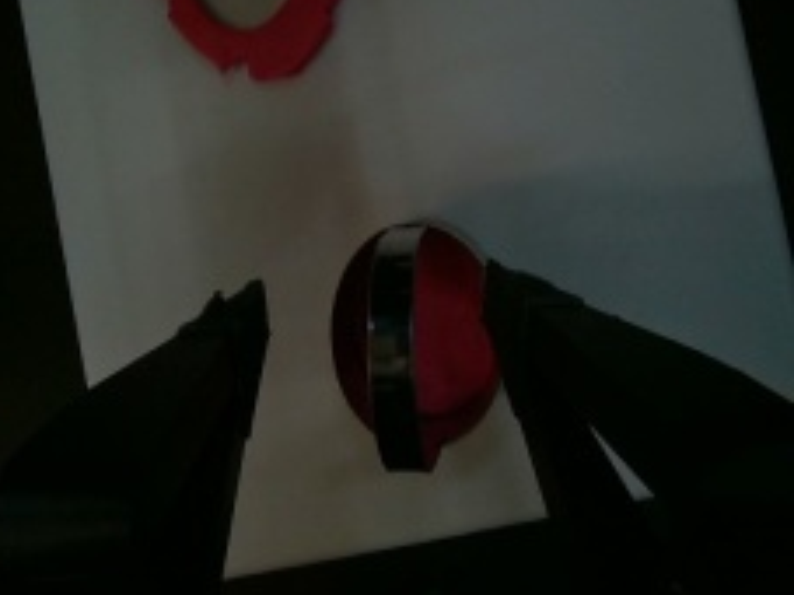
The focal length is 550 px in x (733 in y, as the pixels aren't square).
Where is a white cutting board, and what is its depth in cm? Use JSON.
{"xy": [536, 50], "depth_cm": 19.2}
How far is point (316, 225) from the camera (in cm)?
21.7
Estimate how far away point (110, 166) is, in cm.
24.0
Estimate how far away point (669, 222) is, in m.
0.184
